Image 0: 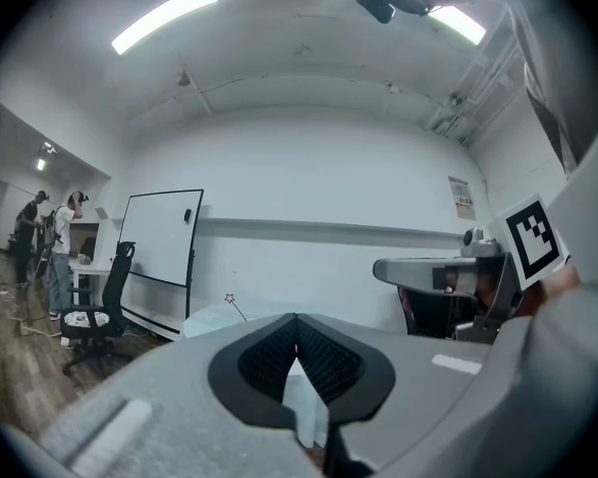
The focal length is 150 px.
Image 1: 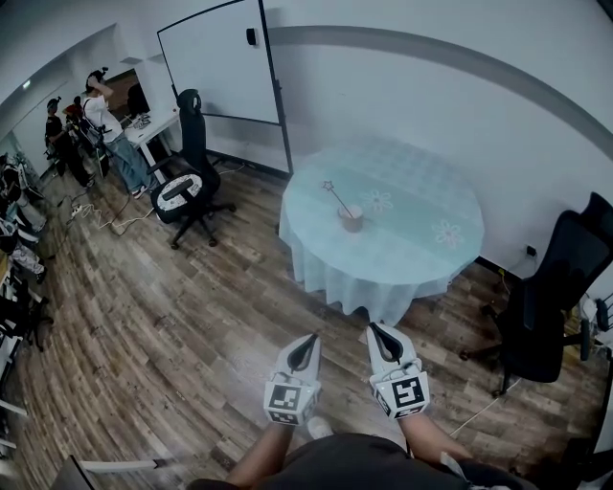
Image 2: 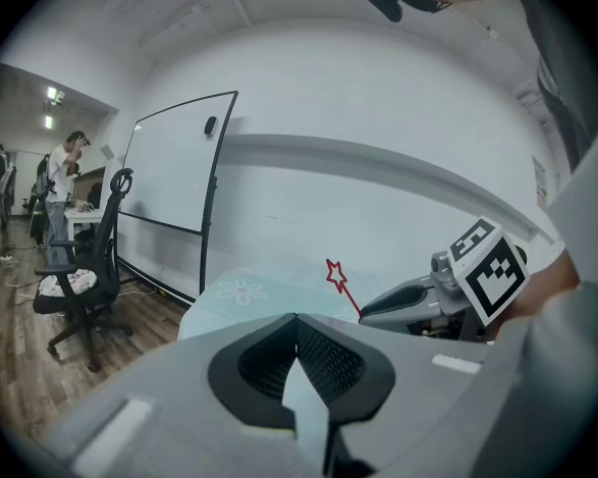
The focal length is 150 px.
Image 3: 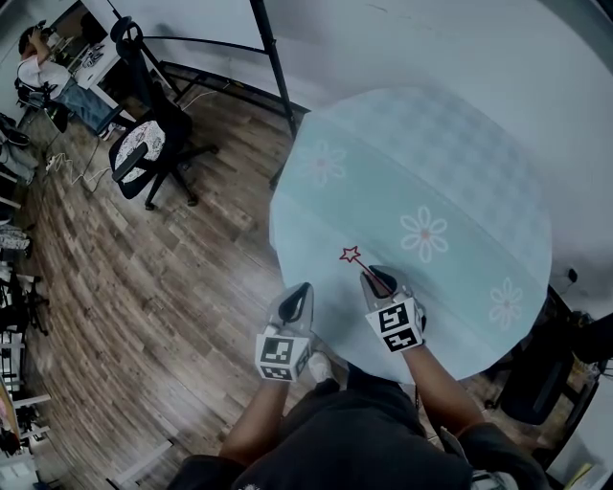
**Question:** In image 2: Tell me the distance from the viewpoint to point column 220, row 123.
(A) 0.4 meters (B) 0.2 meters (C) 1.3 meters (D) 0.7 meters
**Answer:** (D) 0.7 meters

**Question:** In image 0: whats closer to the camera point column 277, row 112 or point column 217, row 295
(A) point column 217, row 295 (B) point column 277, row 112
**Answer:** (A) point column 217, row 295

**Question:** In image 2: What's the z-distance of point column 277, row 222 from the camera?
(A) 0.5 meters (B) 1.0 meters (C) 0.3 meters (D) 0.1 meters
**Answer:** (B) 1.0 meters

